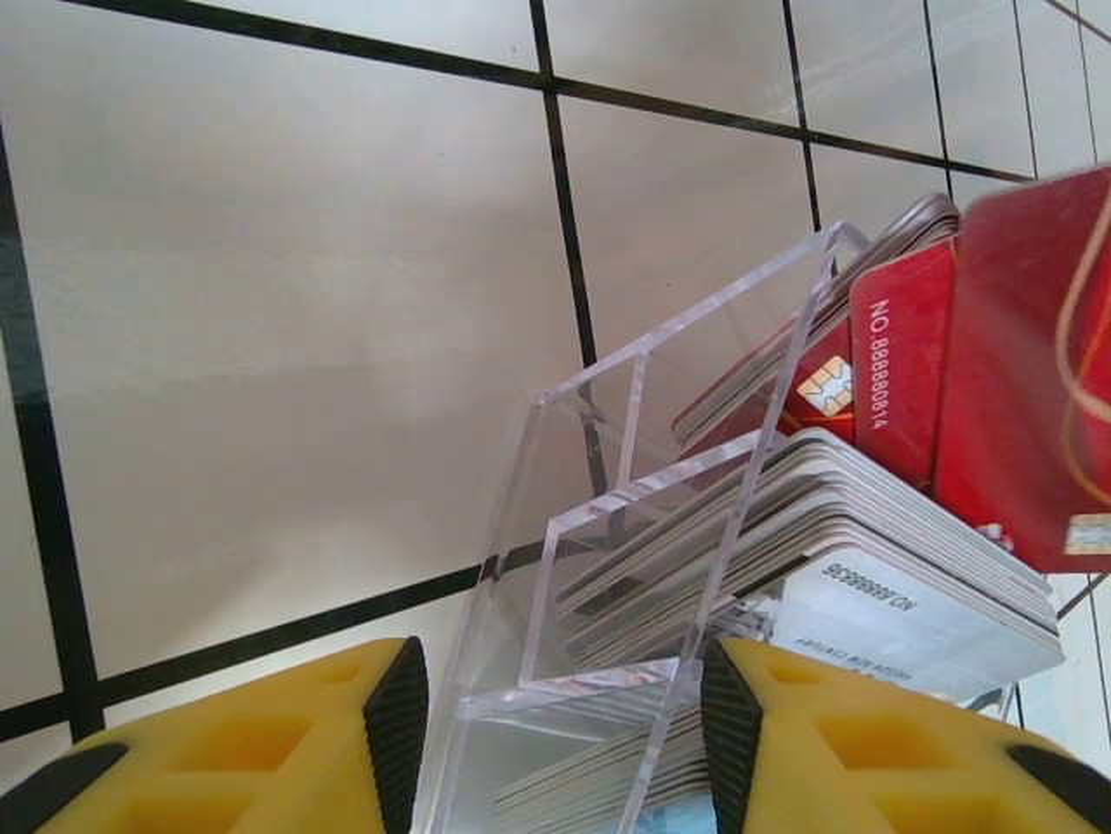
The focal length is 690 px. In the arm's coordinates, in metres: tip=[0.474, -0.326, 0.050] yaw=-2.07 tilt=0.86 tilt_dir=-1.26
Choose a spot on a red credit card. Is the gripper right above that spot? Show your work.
Red credit card: at (900, 299)
Spot straight below the gripper: (427, 630)
Offset right in the image ~ 0.037 m
Offset up in the image ~ 0.052 m
Image right, in the arm's axes = (cos(yaw), sin(yaw)) = (cos(-2.07), sin(-2.07)) = (-0.479, -0.878)
Image up, in the arm's axes = (-sin(yaw), cos(yaw)) = (0.878, -0.479)
Move = offset right * image right + offset up * image up = 0.037 * (-0.479, -0.878) + 0.052 * (0.878, -0.479) = (0.028, -0.057) m
New position = tip + move = (0.474, -0.326) + (0.028, -0.057) = (0.502, -0.383) m
Distance to move = sqrt(0.028**2 + (-0.057)**2) = 0.064 m
Lined up (within 0.02 m)? 0.064 >= 0.02, so no
